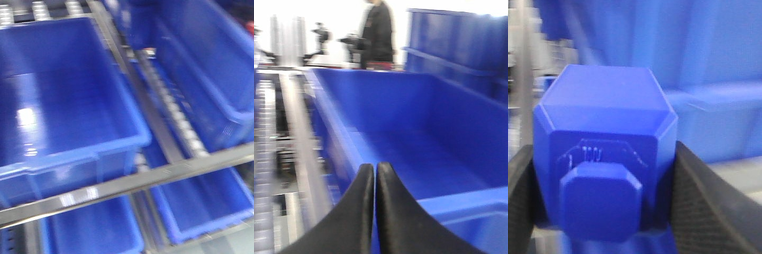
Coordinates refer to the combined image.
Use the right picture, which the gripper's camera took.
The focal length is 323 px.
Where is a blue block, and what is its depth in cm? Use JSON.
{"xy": [603, 130], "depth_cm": 9.2}
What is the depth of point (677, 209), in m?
0.098
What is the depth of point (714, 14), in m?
0.346
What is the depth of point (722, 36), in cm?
37.3
